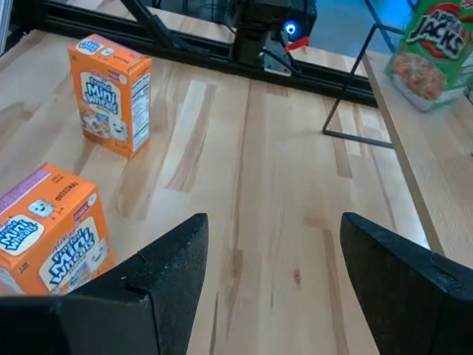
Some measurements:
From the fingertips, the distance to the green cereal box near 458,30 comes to 29.8 centimeters.
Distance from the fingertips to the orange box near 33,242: 16.3 centimeters.
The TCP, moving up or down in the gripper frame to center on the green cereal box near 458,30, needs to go 8.0 centimeters up.
